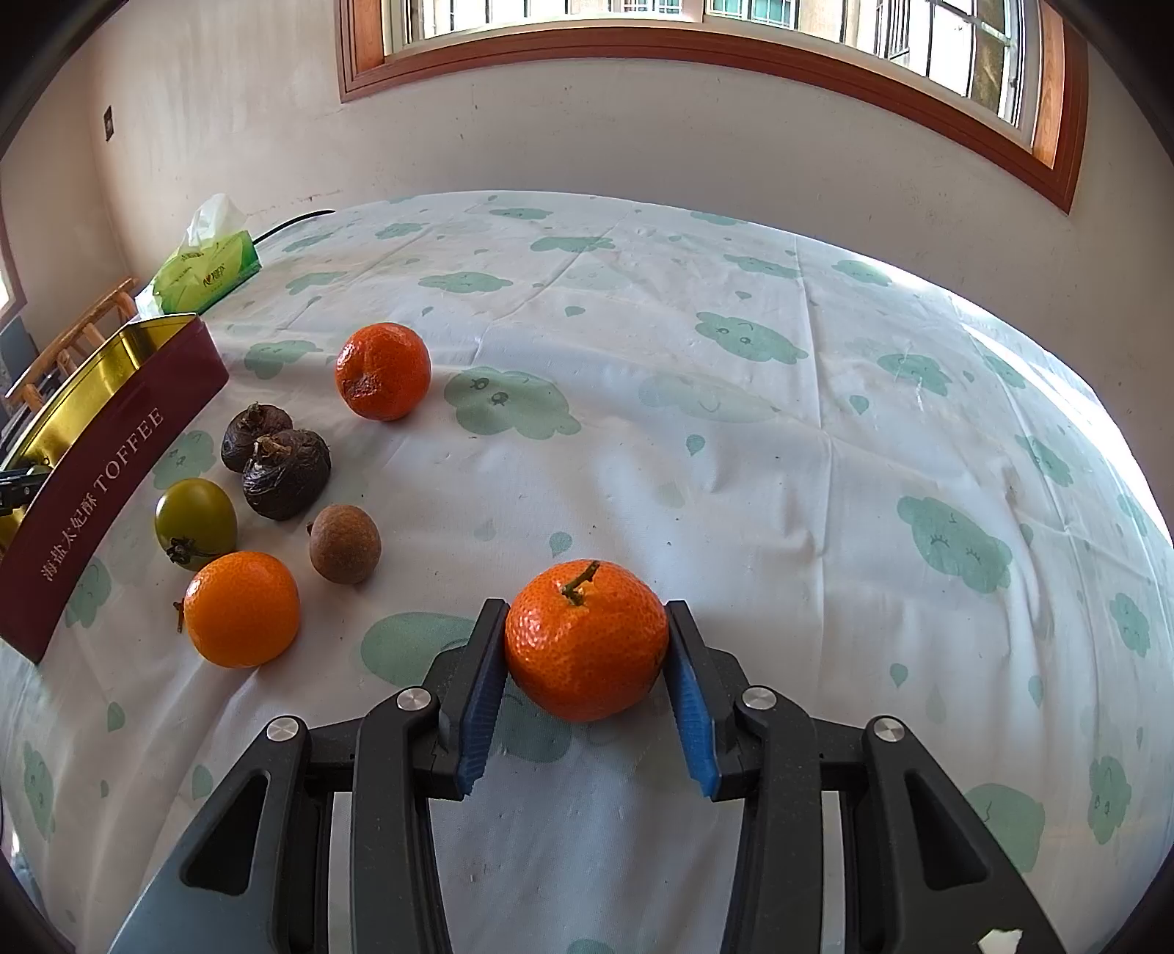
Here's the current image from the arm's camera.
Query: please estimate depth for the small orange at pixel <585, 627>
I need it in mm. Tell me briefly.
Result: It's 93 mm away.
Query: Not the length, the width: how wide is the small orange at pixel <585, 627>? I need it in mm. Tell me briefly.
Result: It's about 37 mm across.
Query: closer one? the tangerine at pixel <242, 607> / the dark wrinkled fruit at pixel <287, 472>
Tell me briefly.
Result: The tangerine is closest.
